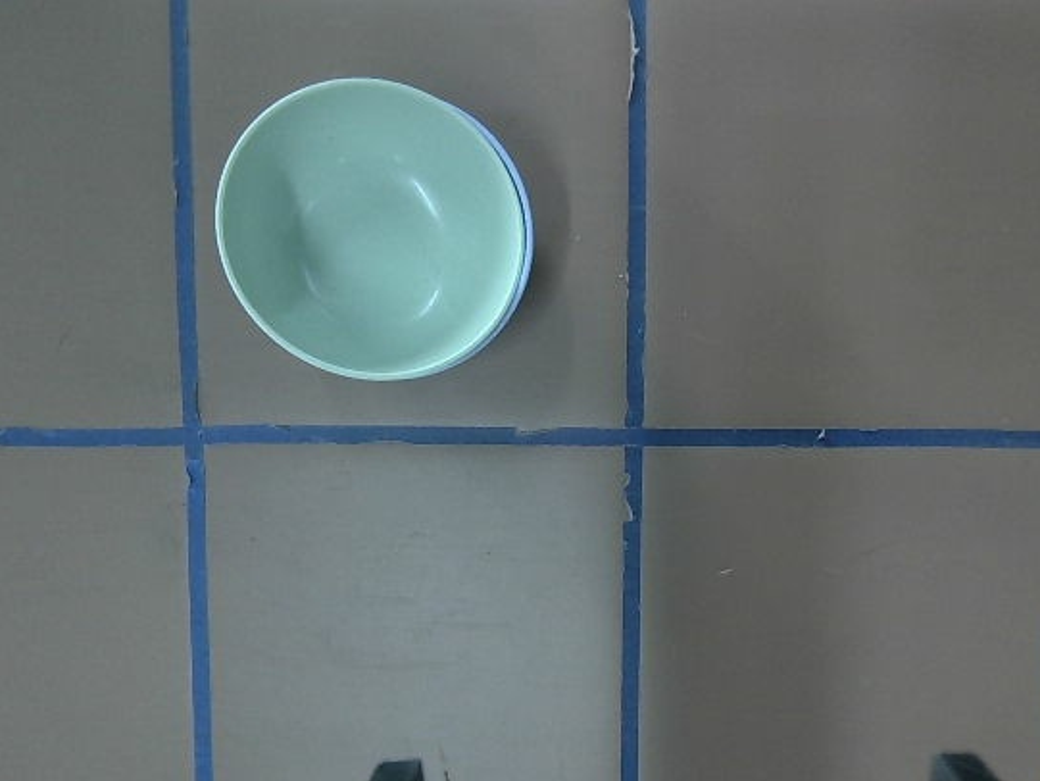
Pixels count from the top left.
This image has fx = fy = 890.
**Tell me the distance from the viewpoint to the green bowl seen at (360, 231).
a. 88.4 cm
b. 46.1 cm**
b

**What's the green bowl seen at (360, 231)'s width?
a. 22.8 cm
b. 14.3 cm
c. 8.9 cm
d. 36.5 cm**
b

